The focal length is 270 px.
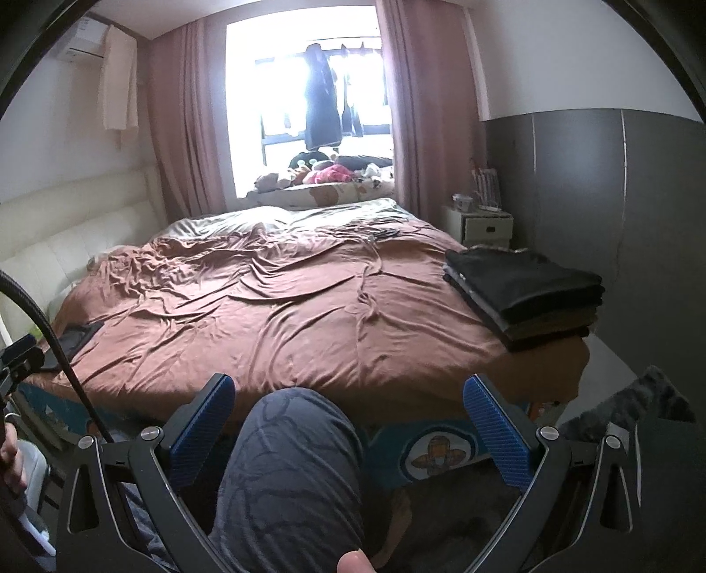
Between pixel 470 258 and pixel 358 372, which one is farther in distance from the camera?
pixel 470 258

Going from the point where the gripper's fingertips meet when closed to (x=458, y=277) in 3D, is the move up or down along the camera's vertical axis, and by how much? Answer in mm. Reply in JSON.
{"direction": "up", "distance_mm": 70}

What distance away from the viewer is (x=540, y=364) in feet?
1.244

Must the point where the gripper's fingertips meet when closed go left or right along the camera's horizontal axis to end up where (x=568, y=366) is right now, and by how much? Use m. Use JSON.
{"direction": "right", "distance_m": 0.395}

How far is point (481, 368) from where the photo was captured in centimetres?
37.7

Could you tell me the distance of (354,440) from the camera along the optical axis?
291mm

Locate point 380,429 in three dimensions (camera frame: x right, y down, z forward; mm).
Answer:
(50, 210, 407)

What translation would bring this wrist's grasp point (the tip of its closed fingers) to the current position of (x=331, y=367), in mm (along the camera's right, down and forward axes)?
(-25, 64, 256)

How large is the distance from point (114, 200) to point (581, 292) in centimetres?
205.0

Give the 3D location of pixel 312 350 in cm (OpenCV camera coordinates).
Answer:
(-5.4, 8.3, 42.2)

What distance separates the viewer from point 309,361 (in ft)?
1.308

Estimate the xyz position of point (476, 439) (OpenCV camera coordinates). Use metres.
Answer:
(0.230, 0.259, 0.422)

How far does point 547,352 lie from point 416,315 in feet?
0.810

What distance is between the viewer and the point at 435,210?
1903 millimetres

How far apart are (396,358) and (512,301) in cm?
20.2

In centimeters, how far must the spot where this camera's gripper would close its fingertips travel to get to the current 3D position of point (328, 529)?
18.1

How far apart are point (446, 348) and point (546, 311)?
188 millimetres

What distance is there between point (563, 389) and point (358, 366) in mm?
391

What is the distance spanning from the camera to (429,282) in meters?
0.572

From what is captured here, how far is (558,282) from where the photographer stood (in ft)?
1.321

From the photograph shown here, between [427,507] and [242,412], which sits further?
[427,507]

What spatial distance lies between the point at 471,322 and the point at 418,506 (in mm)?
471

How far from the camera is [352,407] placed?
1.233 ft

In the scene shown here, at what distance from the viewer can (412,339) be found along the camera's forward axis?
43.1 centimetres
